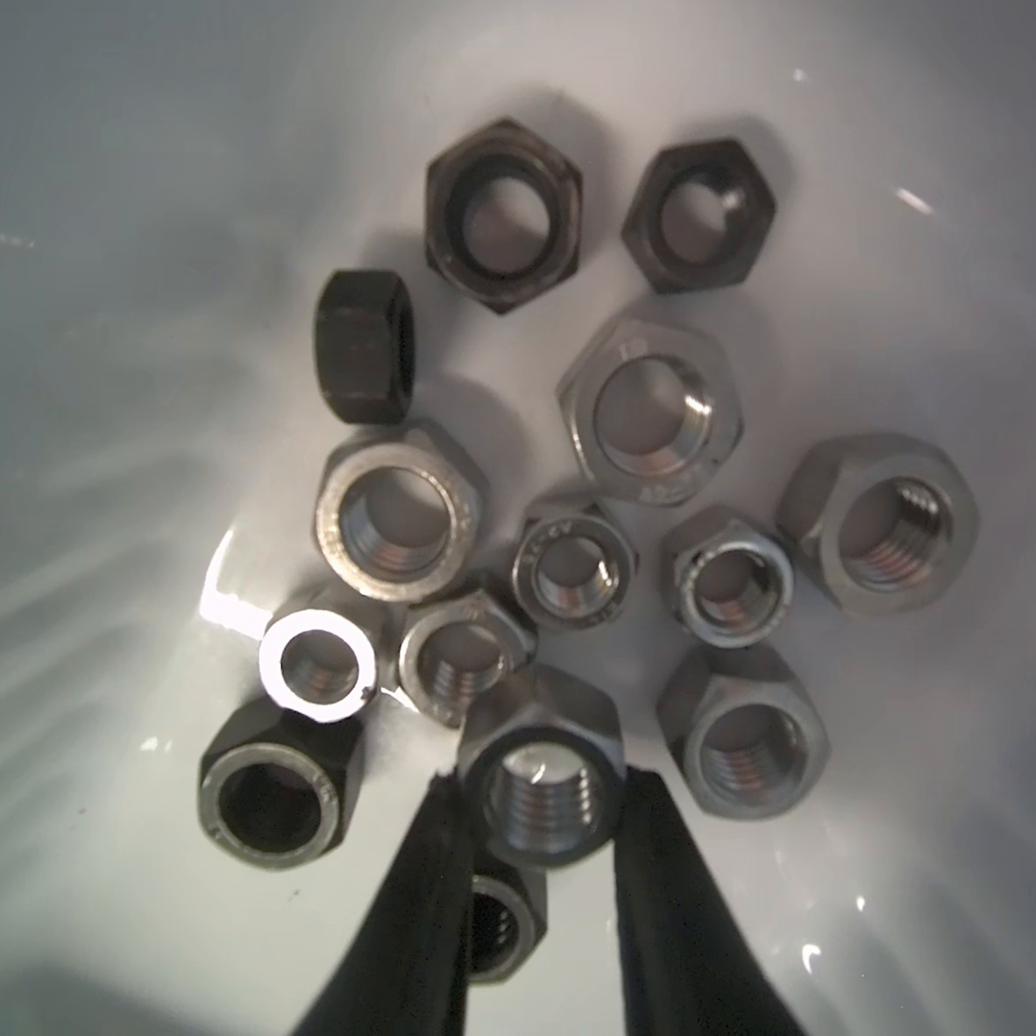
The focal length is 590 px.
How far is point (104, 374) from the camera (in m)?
0.092
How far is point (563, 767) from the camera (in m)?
0.089
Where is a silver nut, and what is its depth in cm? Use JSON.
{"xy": [886, 551], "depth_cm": 9.8}
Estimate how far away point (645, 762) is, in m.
0.110
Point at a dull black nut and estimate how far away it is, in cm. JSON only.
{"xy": [366, 322], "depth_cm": 7.8}
